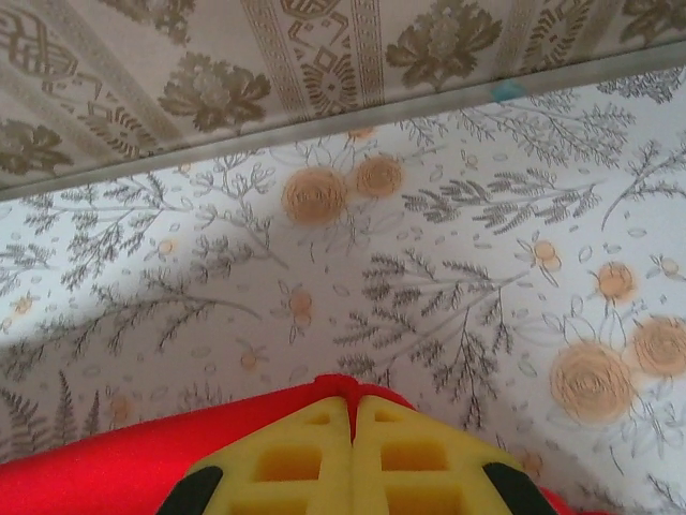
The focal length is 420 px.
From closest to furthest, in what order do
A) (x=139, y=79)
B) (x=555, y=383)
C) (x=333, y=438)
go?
(x=333, y=438) → (x=555, y=383) → (x=139, y=79)

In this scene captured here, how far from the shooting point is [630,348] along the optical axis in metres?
0.212

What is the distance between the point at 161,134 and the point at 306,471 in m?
0.269

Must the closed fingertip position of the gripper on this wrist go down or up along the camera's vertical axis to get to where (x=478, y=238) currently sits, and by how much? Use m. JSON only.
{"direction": "up", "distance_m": 0.046}

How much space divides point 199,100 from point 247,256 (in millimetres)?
102

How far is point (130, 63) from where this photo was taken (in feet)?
0.734

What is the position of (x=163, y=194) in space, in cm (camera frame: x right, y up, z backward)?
(-11.8, 4.0, -26.9)

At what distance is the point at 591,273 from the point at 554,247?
0.90 inches

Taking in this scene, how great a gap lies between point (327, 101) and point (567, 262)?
179mm

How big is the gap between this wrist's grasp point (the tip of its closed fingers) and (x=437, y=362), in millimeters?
138

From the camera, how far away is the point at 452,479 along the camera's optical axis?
0.198 ft

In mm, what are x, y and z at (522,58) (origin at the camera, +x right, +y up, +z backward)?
(115, 129, -270)

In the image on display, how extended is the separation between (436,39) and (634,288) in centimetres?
17.7

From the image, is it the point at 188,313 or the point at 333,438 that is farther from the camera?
the point at 188,313

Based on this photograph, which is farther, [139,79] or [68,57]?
[139,79]

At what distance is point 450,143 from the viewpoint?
0.255m

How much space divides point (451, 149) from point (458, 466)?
0.219m

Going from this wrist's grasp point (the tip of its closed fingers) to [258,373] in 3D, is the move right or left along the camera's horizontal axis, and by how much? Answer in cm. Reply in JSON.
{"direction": "left", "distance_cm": 4.9}

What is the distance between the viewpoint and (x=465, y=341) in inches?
8.75

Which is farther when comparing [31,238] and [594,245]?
[31,238]

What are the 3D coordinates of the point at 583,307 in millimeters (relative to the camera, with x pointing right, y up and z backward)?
(126, -27, -220)

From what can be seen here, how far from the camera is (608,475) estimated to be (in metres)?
0.198

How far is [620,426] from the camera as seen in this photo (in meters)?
0.203

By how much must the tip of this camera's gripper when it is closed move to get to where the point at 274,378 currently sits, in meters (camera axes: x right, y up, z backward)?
(-0.040, -0.030, -0.135)

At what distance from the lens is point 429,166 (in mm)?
253

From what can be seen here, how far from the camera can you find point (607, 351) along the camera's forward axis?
0.698 ft

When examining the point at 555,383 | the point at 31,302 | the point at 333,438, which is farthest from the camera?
the point at 31,302
